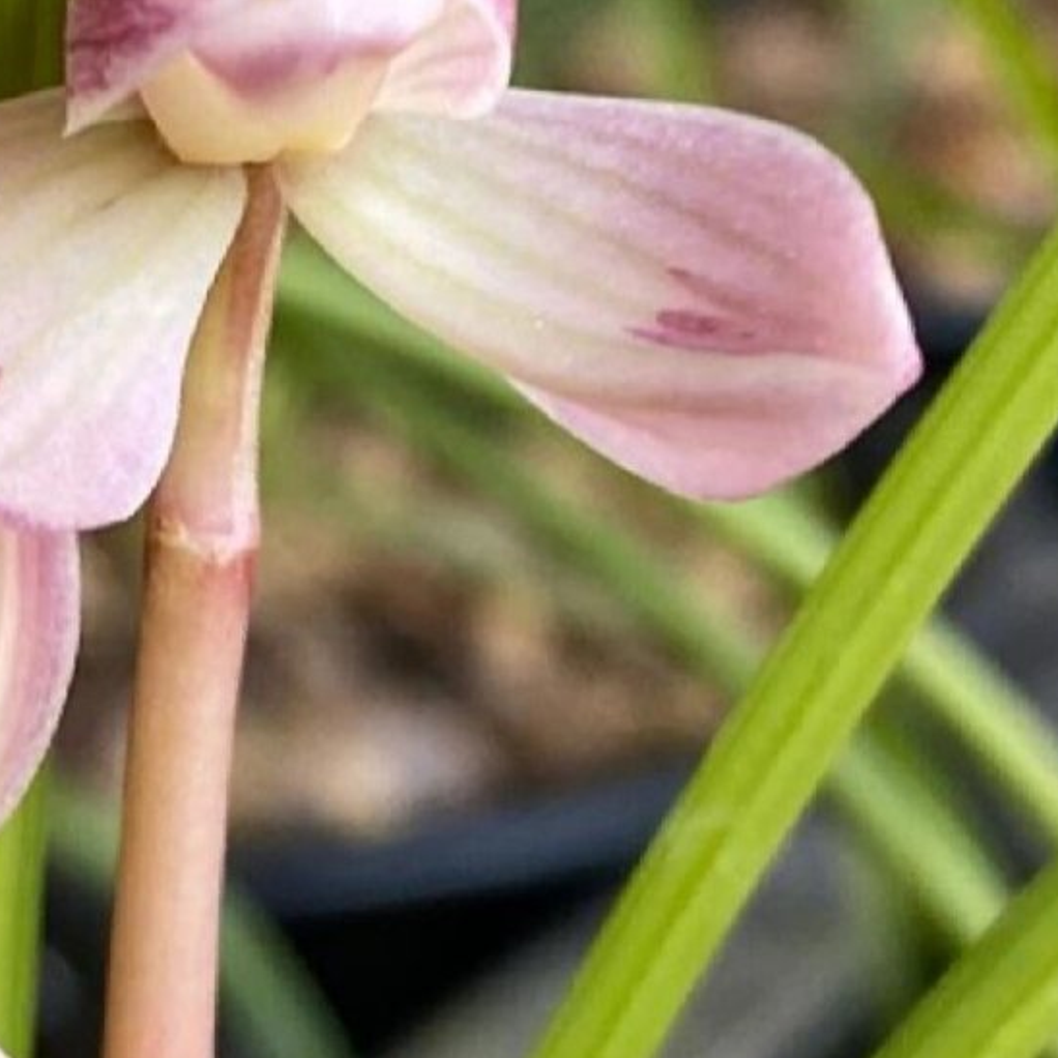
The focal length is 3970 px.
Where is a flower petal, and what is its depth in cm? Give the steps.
Location: (633, 275)
Opposite edges: (287, 167), (915, 374)
Size in pixels = √((915 - 287)² + (374 - 167)²) = 661 px
True size ≈ 2.4 cm
Distance = focal length × true size / size in pixels = 3970 × 2.4 / 661 = 14.4 cm
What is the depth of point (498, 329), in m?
0.142
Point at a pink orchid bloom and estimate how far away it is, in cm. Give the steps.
Location: (316, 80)
Opposite edges: (68, 20), (900, 298)
Size in pixels = √((900 - 68)² + (298 - 20)²) = 877 px
True size ≈ 3.0 cm
Distance = focal length × true size / size in pixels = 3970 × 3.0 / 877 = 13.6 cm
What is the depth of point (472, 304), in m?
0.142
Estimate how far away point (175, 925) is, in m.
0.150
